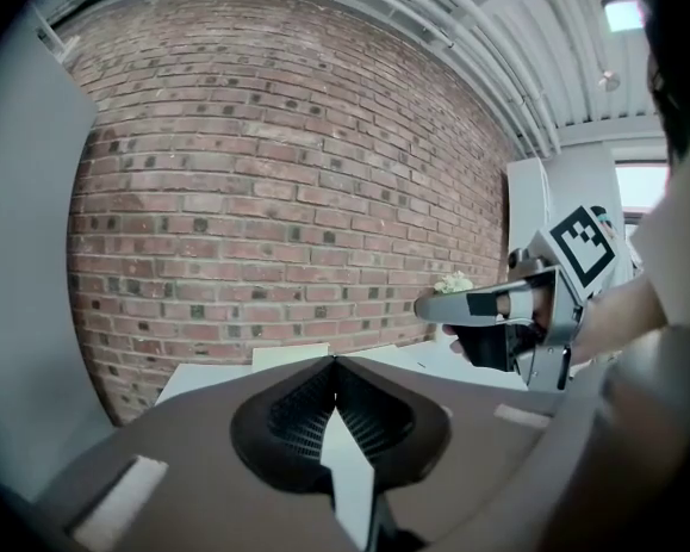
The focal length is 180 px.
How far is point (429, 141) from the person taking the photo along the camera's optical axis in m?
0.678

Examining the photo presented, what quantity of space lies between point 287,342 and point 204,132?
26.76 inches

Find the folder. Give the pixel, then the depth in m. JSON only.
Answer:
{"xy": [292, 354], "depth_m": 0.526}

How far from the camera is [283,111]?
0.416m

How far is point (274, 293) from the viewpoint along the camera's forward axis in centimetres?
49.7

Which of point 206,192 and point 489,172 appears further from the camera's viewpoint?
point 489,172

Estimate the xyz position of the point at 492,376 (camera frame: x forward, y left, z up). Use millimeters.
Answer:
(502, -537, -364)

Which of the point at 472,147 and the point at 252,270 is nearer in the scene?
the point at 252,270

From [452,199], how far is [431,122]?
0.408 m

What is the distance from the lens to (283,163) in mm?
450

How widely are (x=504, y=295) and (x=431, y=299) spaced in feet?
0.205

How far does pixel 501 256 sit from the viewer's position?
3.709ft

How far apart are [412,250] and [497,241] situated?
0.930 m

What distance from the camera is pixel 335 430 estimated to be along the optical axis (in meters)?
0.274

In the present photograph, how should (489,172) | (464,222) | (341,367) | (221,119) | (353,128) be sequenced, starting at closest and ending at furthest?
1. (341,367)
2. (221,119)
3. (353,128)
4. (464,222)
5. (489,172)

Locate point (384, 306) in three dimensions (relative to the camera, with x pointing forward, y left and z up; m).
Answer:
(0.676, -0.151, -0.119)

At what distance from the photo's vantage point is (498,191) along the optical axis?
104.2cm

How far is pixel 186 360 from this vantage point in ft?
1.317
